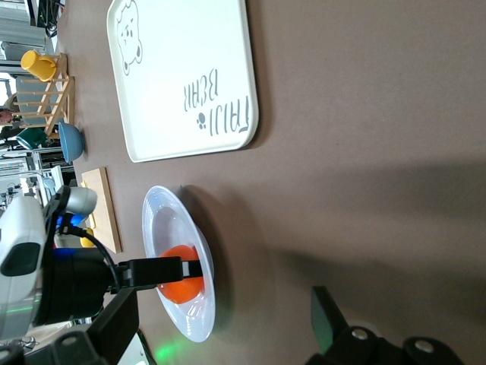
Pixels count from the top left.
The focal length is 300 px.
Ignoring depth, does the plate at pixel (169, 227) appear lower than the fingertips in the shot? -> No.
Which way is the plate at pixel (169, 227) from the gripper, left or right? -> Hmm, left.
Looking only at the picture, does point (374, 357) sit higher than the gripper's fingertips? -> No.
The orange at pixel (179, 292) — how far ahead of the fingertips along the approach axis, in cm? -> Approx. 20.1 cm.
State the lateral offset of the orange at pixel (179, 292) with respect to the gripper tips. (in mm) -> Approximately 71 mm left.
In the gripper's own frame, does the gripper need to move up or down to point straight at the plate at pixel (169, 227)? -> The gripper should go down.
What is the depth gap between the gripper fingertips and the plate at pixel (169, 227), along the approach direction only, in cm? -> Estimated 28.4 cm.
